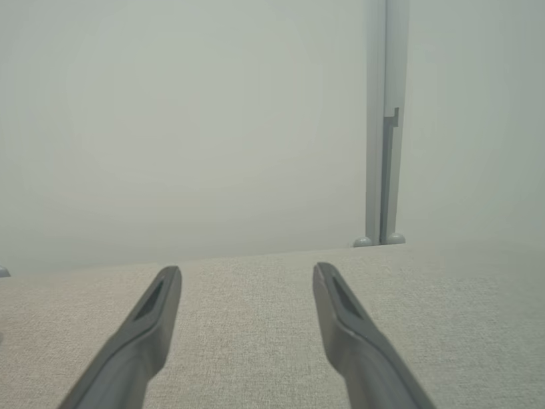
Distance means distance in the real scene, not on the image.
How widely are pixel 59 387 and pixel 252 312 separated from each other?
6.97 inches

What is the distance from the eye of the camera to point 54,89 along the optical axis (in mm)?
659

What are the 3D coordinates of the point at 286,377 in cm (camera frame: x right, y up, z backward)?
(1.1, -12.9, -23.4)

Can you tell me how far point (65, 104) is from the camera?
26.38 inches

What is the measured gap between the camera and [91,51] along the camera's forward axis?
63.9cm

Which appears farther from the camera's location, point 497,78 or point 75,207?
point 75,207

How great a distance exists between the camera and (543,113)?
67.1cm

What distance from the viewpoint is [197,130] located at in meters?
0.687

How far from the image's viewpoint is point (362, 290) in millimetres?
341

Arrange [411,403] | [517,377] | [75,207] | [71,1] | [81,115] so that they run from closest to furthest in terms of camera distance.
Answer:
[411,403] < [517,377] < [71,1] < [81,115] < [75,207]

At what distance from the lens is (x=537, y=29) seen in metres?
0.628

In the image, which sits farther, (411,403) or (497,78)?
(497,78)

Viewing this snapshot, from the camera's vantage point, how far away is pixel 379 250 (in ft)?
1.421

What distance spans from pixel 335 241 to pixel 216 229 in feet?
0.905

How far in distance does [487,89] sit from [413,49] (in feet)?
0.520

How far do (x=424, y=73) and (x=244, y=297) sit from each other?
1.800 feet

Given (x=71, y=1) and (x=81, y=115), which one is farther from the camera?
(x=81, y=115)

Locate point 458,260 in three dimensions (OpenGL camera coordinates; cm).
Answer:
(21.5, -6.6, -39.4)

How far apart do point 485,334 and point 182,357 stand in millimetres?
251

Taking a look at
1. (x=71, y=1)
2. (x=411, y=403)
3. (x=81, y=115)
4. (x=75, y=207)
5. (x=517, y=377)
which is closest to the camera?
(x=411, y=403)

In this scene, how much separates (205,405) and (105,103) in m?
0.645

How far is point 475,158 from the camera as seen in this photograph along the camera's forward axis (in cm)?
70.1

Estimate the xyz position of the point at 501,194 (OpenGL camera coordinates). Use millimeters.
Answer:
(472, 19, -724)
